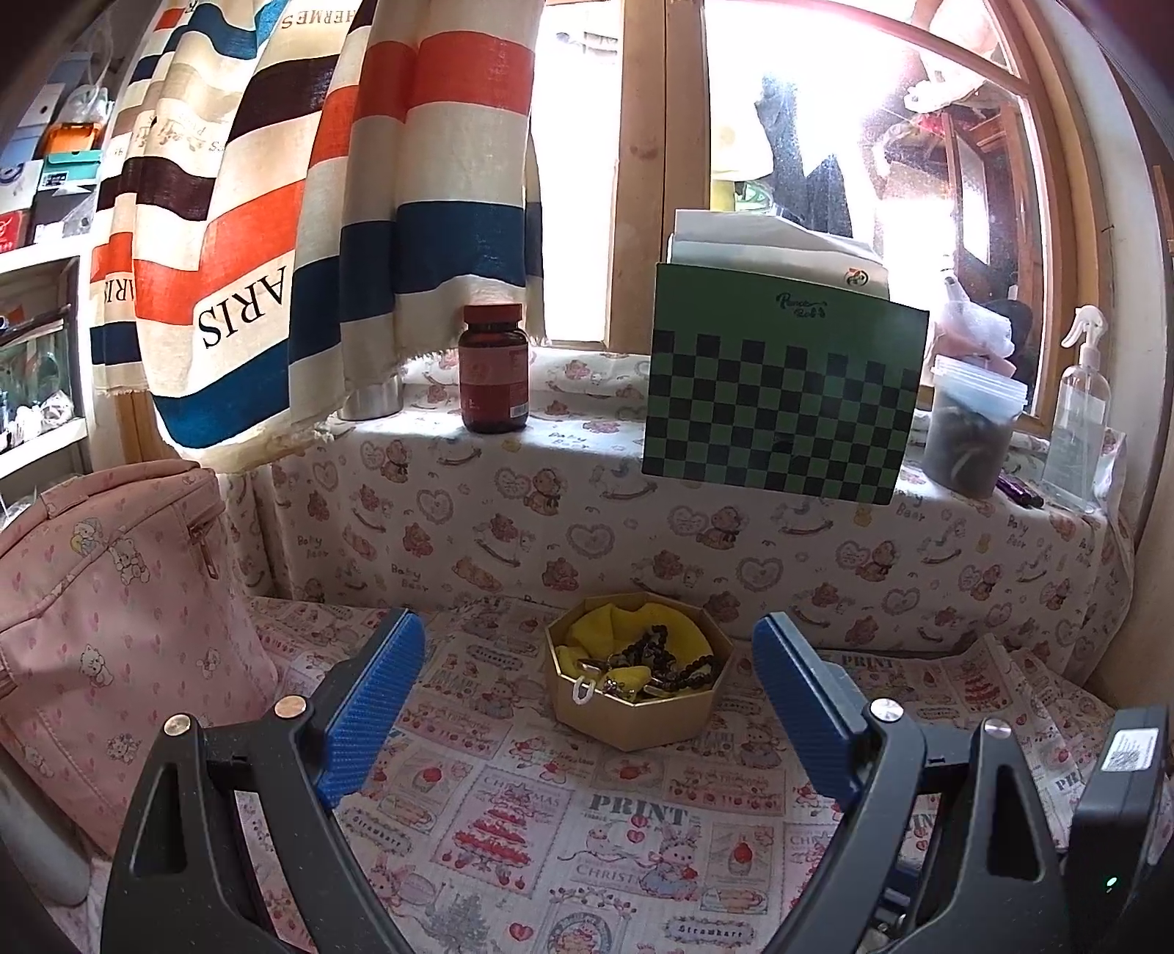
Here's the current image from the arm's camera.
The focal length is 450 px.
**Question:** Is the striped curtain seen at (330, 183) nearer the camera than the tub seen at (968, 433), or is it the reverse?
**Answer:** the striped curtain

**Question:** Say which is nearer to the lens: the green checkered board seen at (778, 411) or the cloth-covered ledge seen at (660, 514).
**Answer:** the green checkered board

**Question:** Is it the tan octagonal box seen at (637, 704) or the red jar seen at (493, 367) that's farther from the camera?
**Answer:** the red jar

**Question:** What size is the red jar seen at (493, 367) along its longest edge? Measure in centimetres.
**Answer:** 10.2 cm

